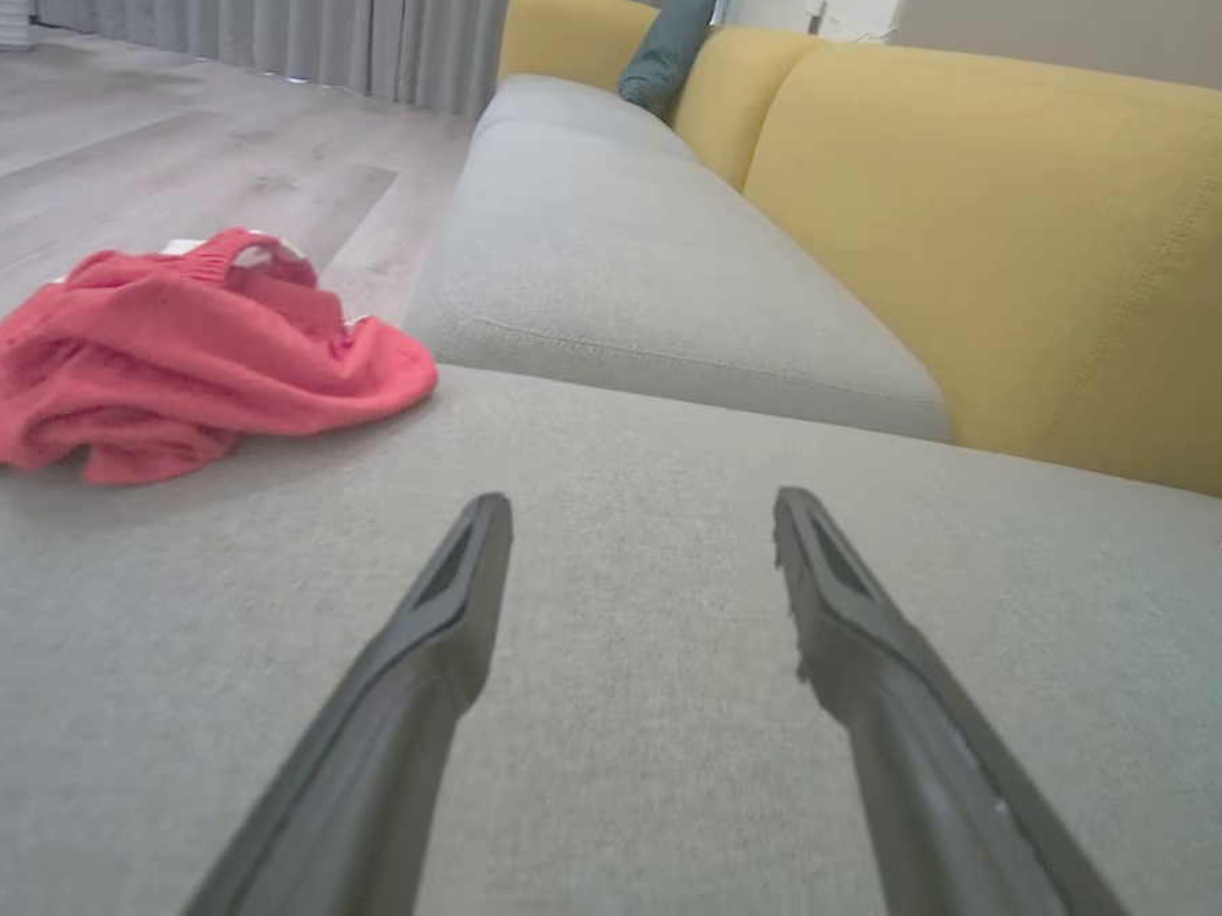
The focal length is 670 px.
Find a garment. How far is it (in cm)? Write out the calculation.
Pixel: (175, 351)
Endpoints: (126, 255), (188, 471)
Size in pixels = √((188 - 126)² + (471 - 255)²) = 225 px
Physical size ≈ 8.7 cm
Distance from the camera = focal length · physical size / size in pixels = 670 · 8.7 / 225 = 25.9 cm
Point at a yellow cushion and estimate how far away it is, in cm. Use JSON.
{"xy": [1109, 235], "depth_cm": 60.1}
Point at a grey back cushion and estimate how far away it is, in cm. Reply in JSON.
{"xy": [654, 78], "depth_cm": 215.6}
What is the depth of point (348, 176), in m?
1.988
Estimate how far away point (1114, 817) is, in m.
0.230
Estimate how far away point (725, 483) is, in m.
0.350
